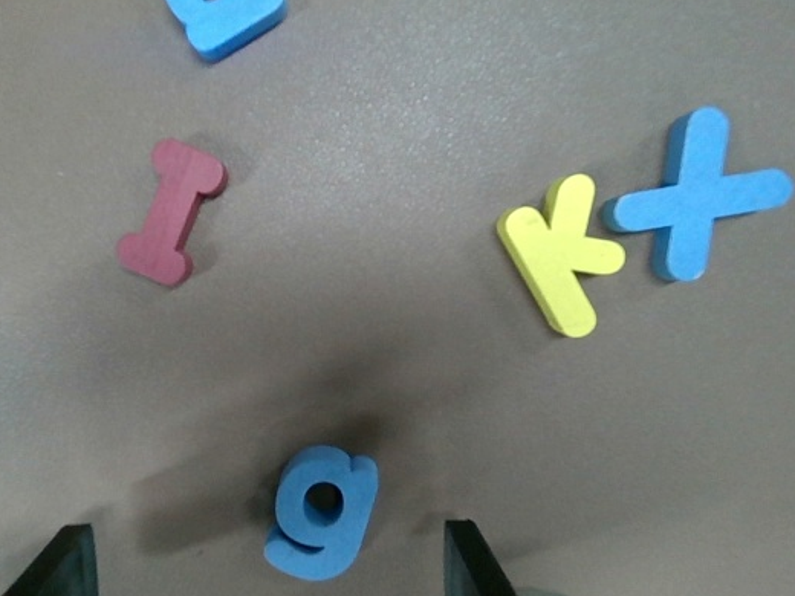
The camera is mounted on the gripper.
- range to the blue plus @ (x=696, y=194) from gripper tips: 0.134 m.
